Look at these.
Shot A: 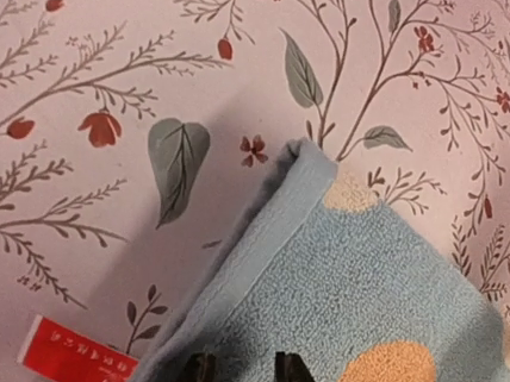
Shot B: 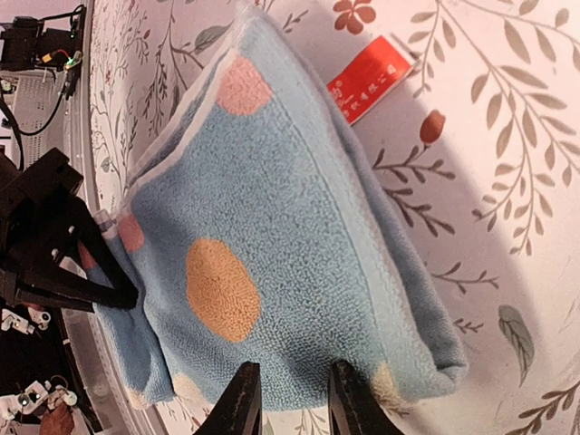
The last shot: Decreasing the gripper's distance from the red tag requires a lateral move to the right.
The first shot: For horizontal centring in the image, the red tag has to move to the right.
